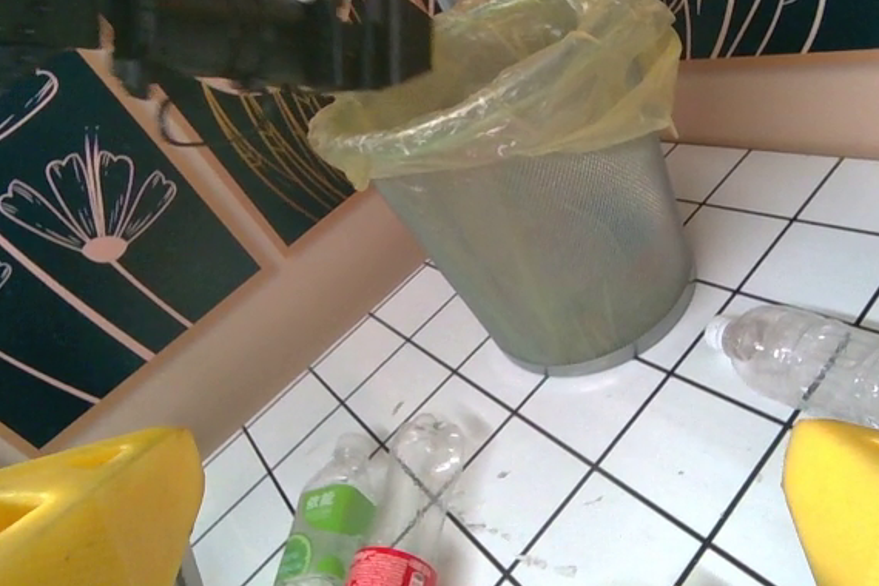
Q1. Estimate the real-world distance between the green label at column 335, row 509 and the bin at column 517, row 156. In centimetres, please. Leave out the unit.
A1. 31.3

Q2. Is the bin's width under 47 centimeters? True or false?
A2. True

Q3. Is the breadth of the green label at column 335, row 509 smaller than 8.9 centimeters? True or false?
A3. True

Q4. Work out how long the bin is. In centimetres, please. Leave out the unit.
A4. 35.9

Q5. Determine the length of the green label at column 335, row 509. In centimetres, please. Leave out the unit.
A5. 5.9

